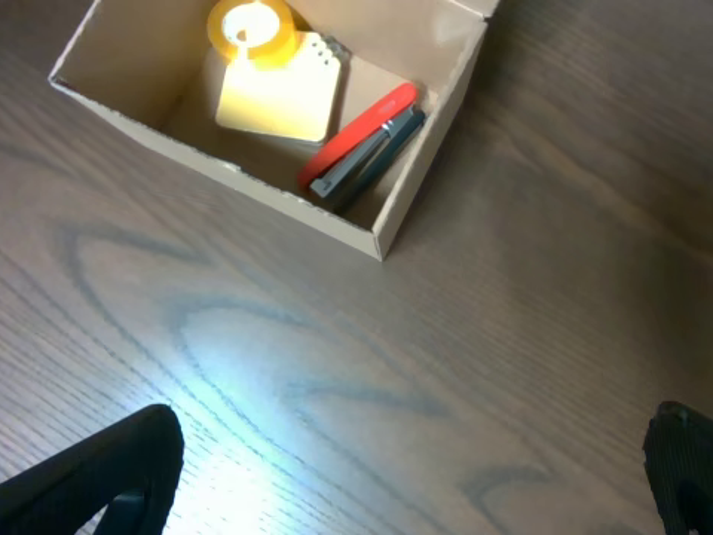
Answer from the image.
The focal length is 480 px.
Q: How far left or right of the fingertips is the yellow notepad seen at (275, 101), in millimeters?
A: 95 mm left, more or less.
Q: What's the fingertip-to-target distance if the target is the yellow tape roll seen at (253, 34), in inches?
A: 13 in.
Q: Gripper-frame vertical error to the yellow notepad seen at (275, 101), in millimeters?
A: Move the gripper 36 mm up.
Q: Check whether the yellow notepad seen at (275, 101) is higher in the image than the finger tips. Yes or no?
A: Yes.
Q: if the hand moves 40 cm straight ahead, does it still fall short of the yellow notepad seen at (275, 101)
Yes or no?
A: no
